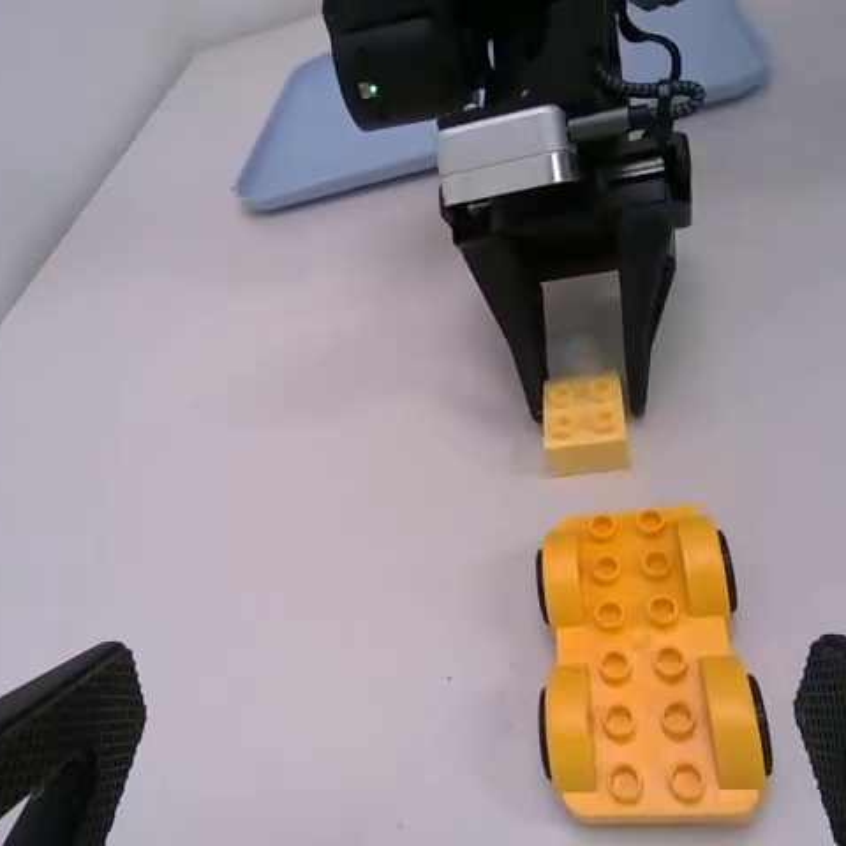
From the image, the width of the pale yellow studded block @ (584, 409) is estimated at 32 mm.
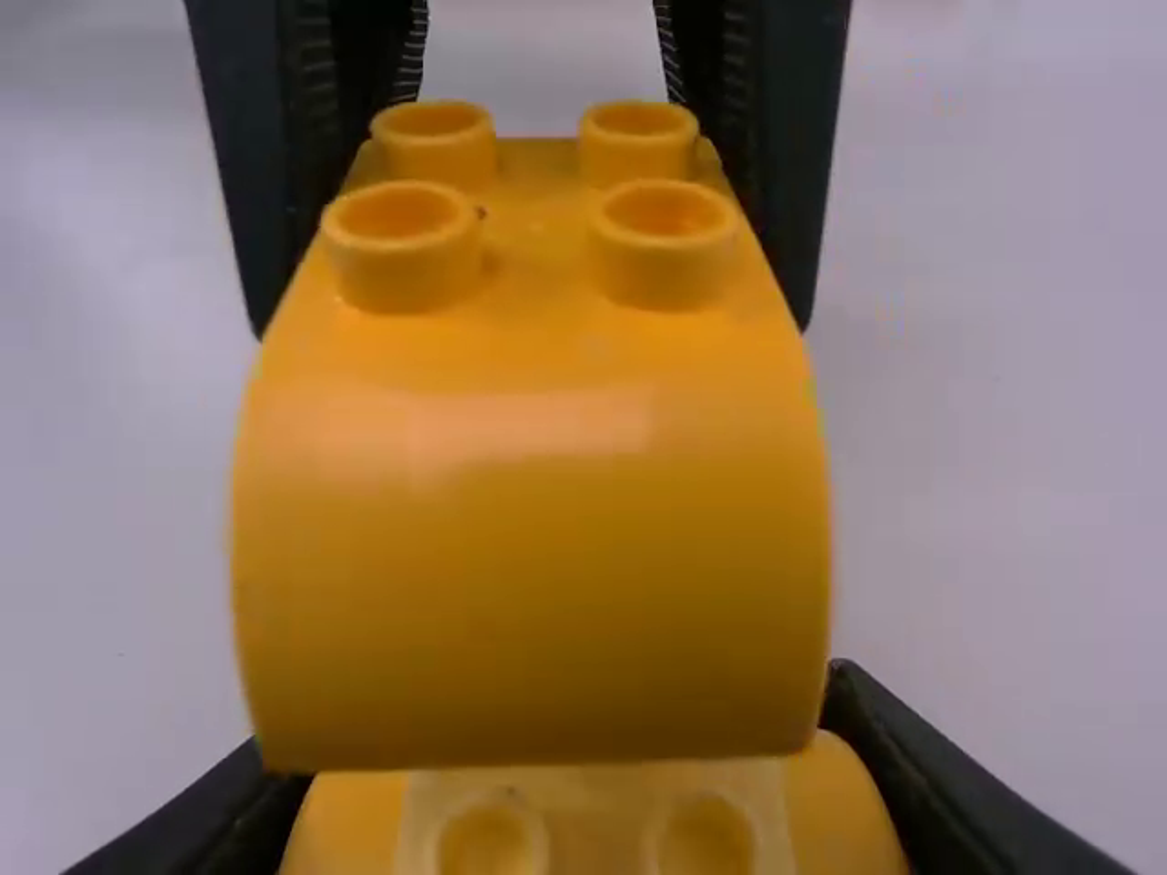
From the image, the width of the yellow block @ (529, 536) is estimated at 33 mm.
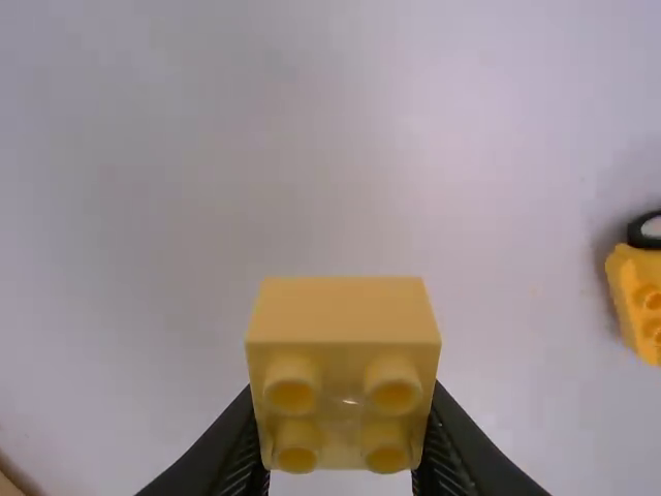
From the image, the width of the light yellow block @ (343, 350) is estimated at 31 mm.
